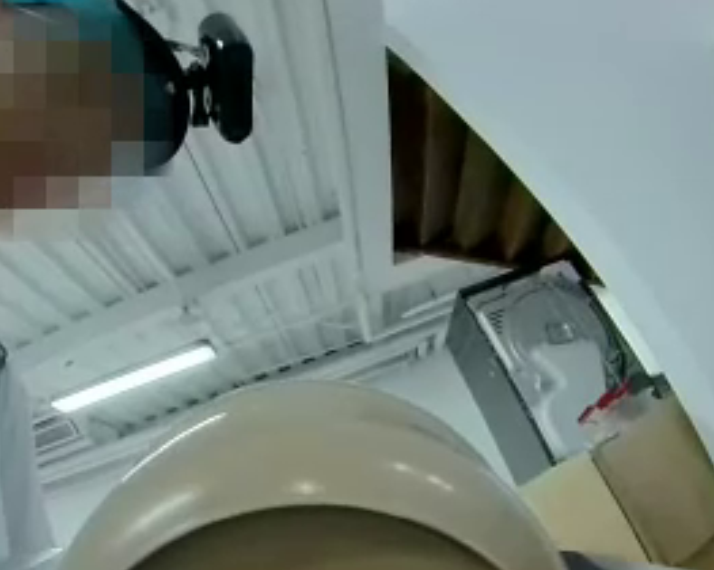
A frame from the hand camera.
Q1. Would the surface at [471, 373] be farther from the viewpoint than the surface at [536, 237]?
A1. no

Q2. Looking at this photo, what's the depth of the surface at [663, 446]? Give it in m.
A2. I'd estimate 0.65 m.

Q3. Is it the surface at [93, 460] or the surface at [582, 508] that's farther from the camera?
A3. The surface at [93, 460] is further.

